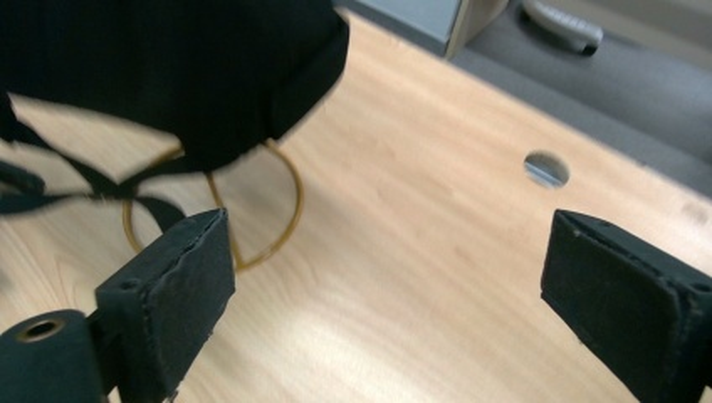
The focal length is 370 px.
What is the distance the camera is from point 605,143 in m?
1.33

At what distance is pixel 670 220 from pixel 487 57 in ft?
4.56

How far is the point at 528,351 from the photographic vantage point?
0.28 meters

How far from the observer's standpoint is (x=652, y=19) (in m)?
1.07

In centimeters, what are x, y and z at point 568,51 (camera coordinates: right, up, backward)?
(98.2, 69.2, -167.1)

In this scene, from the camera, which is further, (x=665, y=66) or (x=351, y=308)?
(x=665, y=66)

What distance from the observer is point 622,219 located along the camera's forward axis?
0.36 m

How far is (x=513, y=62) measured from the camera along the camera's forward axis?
1.57 m

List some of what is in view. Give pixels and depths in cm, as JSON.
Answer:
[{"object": "cap", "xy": [168, 68], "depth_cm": 15.0}]

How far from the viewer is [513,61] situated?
1.58 m

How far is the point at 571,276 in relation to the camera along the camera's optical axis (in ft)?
0.27

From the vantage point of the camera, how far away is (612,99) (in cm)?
148.2

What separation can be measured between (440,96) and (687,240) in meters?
0.29

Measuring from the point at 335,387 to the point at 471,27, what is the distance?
1.63m

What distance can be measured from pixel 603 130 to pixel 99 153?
158.3 centimetres

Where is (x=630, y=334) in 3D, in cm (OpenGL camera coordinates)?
(5.0, -2.4, -6.6)

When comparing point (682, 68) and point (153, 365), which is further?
point (682, 68)

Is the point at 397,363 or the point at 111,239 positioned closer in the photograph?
the point at 397,363
